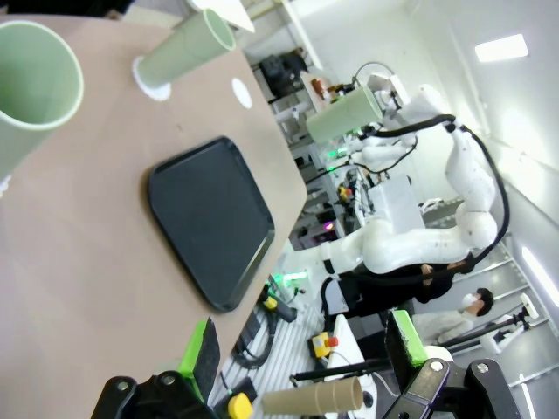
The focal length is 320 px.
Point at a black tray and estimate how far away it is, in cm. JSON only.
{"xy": [210, 211], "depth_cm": 56.4}
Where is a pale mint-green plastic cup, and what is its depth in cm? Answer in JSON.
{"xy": [204, 37], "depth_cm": 42.1}
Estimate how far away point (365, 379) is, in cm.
129.9
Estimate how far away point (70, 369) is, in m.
0.240
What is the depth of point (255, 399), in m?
0.690
